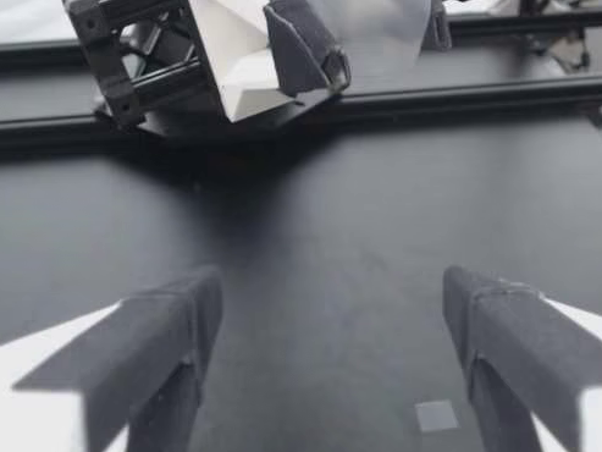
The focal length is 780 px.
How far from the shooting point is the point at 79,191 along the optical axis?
566mm

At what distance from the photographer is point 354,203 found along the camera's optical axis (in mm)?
532

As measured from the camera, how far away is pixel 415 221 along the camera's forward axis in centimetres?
51.1

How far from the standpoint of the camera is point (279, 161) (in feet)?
1.910

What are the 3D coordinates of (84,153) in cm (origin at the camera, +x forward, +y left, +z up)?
(60.9, 16.5, 5.6)

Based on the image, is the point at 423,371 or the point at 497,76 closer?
the point at 423,371

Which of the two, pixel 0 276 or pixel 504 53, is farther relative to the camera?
pixel 504 53

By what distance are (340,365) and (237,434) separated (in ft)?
0.219

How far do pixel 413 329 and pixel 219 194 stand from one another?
0.616 feet

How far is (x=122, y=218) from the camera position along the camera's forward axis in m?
0.534

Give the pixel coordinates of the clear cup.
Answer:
[368, 14]

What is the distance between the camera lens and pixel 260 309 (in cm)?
45.2

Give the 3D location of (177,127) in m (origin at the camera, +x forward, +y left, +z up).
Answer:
(0.583, 0.090, 0.072)

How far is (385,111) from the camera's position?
0.627m

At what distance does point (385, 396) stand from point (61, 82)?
0.464 metres

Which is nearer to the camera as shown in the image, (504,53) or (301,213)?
(301,213)

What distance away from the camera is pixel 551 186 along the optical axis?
1.755ft

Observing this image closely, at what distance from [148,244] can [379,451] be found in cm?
21.7
